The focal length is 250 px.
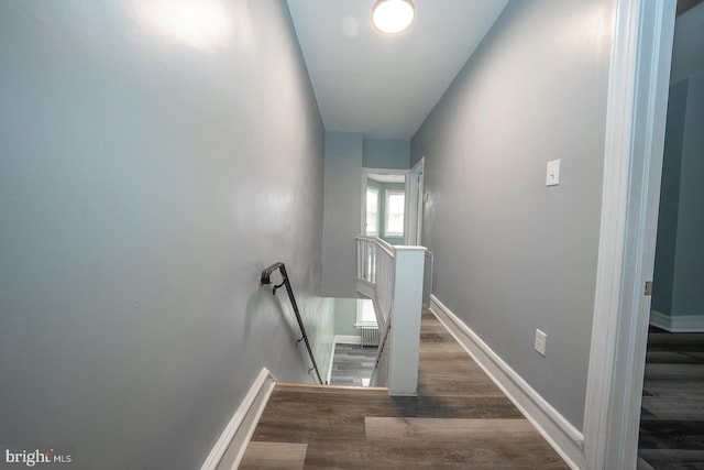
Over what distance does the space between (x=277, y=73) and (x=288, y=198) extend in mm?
920

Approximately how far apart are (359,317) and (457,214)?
5220 millimetres

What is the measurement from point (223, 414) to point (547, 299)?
1.70m

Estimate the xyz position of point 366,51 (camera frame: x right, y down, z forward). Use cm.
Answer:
(14, -172, 234)

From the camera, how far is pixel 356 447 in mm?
1200

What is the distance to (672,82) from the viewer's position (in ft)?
8.70

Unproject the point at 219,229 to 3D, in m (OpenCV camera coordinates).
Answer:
(-0.55, -0.02, 1.03)

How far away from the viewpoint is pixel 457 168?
2.60 meters

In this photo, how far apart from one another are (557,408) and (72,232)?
1976mm

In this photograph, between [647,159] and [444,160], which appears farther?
[444,160]

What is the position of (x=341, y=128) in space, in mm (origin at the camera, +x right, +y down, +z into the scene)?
(-183, -1866, 4375)

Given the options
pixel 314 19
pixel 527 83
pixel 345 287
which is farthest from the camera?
pixel 345 287

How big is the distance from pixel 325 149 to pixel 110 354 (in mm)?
4360

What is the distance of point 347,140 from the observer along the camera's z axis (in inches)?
179

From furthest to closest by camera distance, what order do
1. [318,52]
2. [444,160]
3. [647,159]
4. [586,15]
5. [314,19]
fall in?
1. [444,160]
2. [318,52]
3. [314,19]
4. [586,15]
5. [647,159]

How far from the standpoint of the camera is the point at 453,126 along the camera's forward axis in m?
2.74

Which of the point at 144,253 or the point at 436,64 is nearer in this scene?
the point at 144,253

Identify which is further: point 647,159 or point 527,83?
point 527,83

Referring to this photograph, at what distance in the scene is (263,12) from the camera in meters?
1.43

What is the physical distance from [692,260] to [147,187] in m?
4.51

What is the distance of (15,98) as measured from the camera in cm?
41

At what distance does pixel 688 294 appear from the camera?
2582 mm

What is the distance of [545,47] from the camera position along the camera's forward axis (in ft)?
4.65
